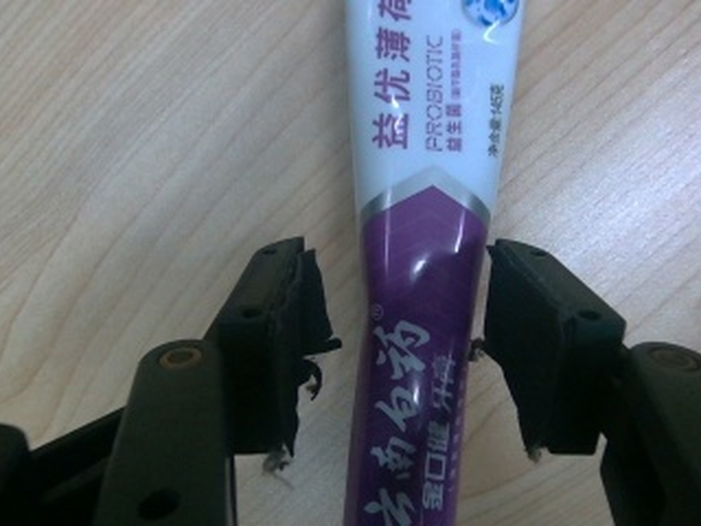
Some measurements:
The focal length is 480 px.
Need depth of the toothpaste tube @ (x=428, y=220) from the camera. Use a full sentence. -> Looking through the camera, the toothpaste tube @ (x=428, y=220) is about 10.3 cm away.
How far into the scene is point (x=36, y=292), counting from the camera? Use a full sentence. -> From the viewpoint of this photo, point (x=36, y=292) is 14.1 cm away.
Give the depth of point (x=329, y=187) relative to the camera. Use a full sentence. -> The image puts point (x=329, y=187) at a depth of 12.8 cm.
